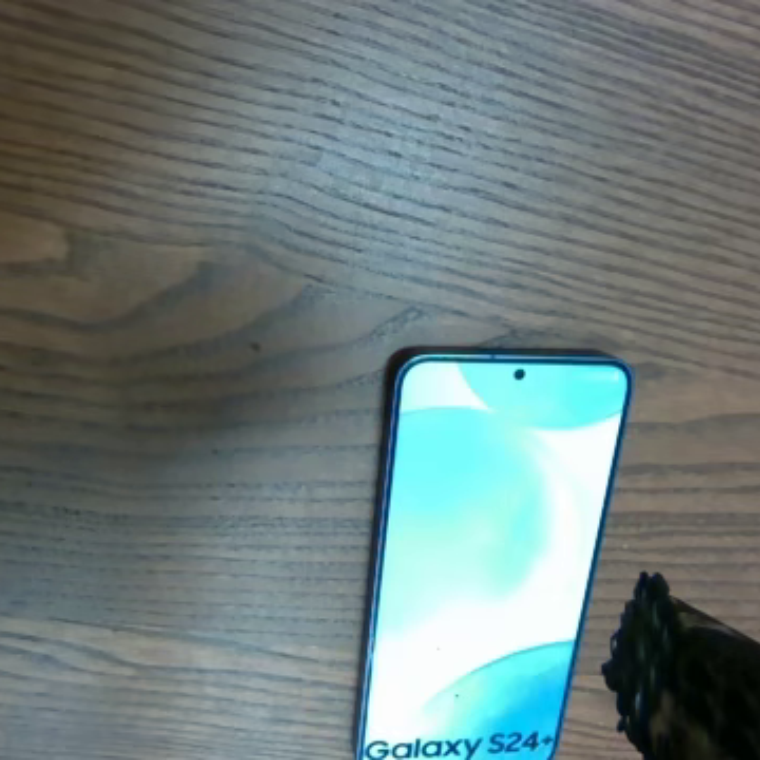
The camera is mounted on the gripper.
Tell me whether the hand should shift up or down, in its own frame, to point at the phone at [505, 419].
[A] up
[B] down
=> [B] down
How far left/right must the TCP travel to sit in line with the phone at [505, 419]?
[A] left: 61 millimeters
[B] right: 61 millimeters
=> [B] right: 61 millimeters
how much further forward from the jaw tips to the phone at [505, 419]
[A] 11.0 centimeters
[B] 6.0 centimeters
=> [A] 11.0 centimeters
